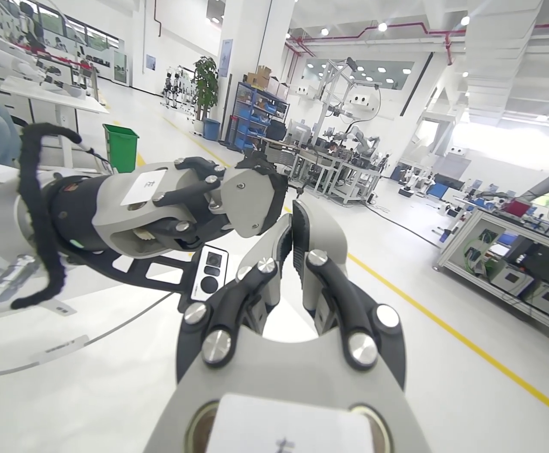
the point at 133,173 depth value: 16 cm
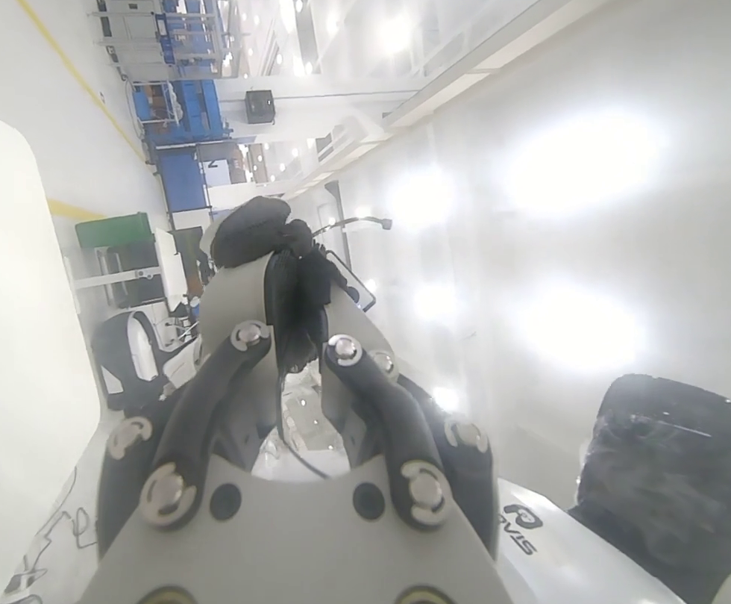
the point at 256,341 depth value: 9 cm
